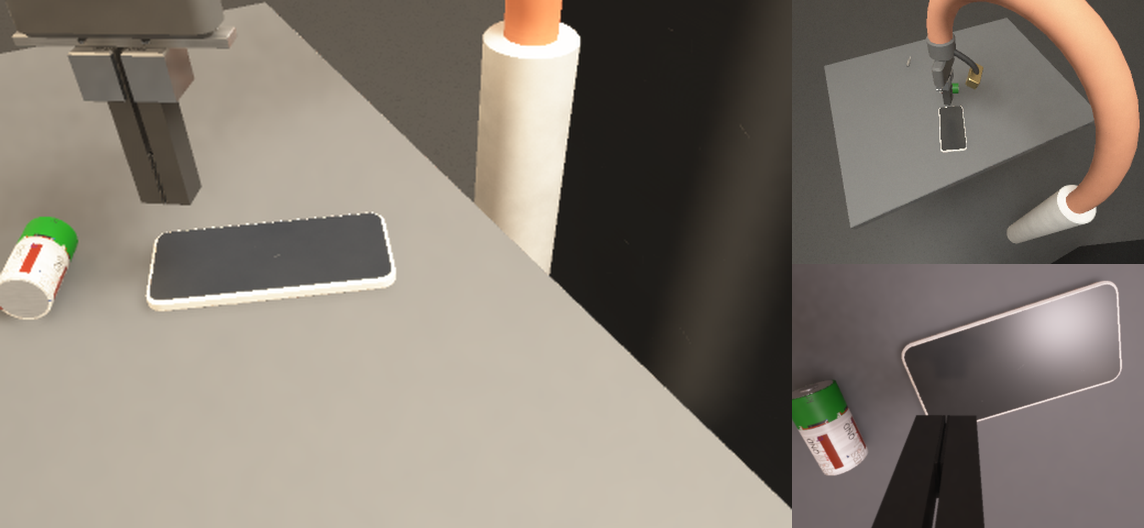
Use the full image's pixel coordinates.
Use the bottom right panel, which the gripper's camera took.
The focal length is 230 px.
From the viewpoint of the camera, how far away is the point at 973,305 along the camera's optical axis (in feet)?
0.501

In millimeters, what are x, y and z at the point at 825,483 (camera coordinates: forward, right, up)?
(208, -128, -78)

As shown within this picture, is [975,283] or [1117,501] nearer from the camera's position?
[975,283]

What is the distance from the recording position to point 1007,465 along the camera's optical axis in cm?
21.0

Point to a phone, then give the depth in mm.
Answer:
(1019, 355), 160 mm

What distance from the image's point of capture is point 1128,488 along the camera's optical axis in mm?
230

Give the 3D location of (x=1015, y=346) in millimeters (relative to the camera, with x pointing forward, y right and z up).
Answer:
(157, 33, 35)

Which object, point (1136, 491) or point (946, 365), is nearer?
point (946, 365)

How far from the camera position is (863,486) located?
0.694 feet

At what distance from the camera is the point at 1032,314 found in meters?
0.149

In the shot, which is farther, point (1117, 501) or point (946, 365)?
point (1117, 501)

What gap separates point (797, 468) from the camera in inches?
7.87

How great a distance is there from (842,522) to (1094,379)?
265 millimetres

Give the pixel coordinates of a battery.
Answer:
(827, 426)

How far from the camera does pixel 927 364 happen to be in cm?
15.9

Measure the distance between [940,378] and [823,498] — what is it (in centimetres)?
16.5

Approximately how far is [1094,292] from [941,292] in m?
0.101

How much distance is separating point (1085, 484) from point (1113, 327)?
6.01 inches

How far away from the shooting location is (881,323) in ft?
0.507
